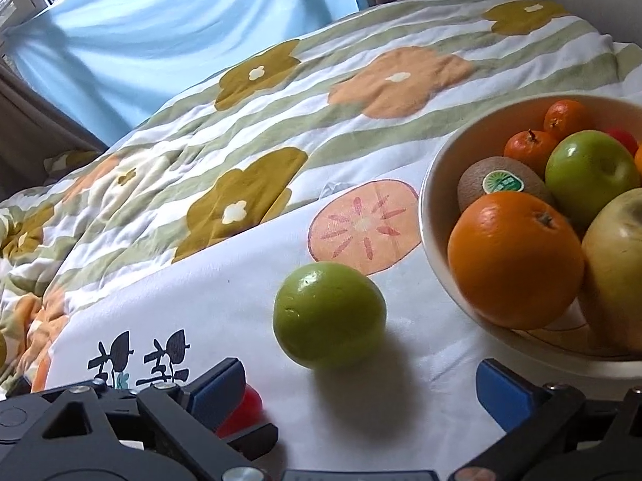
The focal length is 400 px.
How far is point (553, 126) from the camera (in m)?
0.215
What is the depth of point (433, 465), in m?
0.162
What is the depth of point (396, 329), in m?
0.210
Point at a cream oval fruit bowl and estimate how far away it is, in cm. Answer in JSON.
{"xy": [574, 342], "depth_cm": 16.1}
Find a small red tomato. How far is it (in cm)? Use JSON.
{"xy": [253, 411], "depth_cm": 19.5}
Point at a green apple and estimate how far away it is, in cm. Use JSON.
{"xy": [330, 313], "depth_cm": 17.9}
